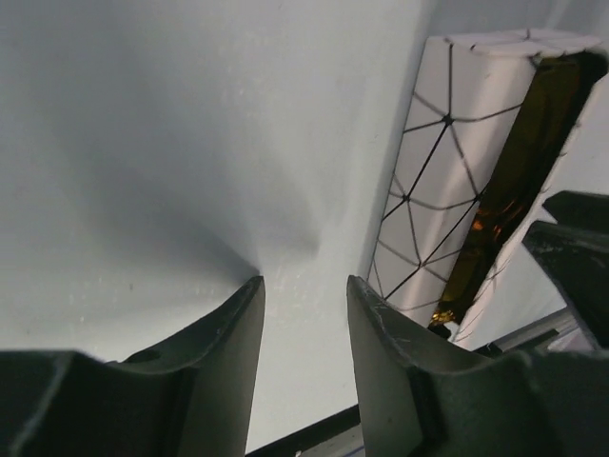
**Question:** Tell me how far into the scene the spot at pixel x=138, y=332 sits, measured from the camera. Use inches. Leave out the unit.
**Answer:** 5.2

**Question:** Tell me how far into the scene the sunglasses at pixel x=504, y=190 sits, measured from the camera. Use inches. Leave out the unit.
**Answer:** 5.6

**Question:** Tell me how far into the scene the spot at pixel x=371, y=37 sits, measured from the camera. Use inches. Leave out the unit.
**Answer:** 4.3

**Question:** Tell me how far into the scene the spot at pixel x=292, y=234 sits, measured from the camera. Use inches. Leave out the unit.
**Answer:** 5.6

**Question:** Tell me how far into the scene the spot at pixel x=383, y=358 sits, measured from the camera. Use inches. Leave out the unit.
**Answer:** 3.0

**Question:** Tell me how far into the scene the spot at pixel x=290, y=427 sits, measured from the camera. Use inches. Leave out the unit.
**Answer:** 10.4

